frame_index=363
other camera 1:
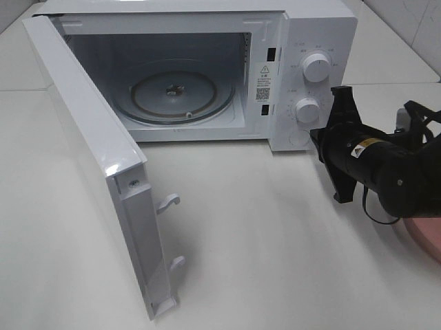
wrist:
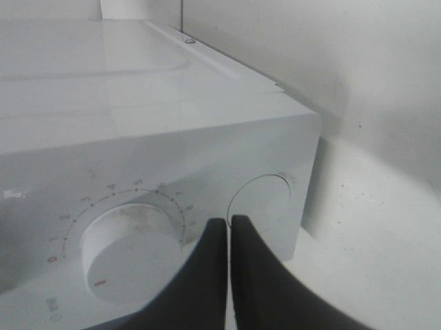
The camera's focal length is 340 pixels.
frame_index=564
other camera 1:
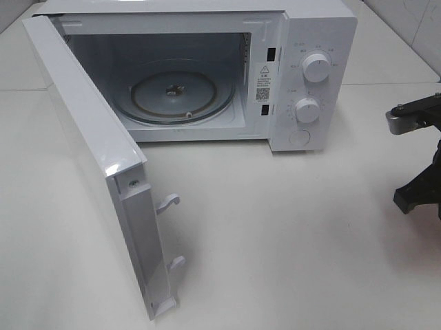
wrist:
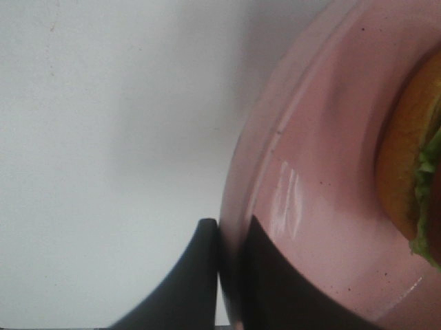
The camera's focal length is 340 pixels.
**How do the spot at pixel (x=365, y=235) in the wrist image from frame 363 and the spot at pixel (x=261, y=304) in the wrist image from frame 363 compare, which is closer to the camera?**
The spot at pixel (x=261, y=304) in the wrist image from frame 363.

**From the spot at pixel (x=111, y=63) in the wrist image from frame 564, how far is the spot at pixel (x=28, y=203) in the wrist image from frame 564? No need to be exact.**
roughly 88 mm

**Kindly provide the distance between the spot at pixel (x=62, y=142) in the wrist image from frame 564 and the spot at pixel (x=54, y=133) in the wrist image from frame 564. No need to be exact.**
6 mm

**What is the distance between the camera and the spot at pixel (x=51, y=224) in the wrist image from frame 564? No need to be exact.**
193 mm.

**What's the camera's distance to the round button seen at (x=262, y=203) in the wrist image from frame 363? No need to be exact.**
Close to 161 mm.

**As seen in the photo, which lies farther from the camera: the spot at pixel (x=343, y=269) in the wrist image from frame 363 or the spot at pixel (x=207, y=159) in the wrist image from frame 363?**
The spot at pixel (x=343, y=269) in the wrist image from frame 363, by depth.

